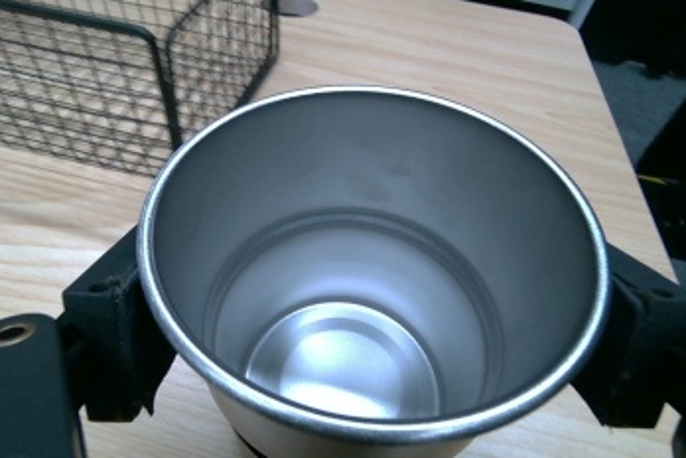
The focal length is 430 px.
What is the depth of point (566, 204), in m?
0.079
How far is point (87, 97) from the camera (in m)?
0.249
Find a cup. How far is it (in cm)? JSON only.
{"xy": [373, 271], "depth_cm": 12.3}
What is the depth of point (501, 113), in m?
0.279
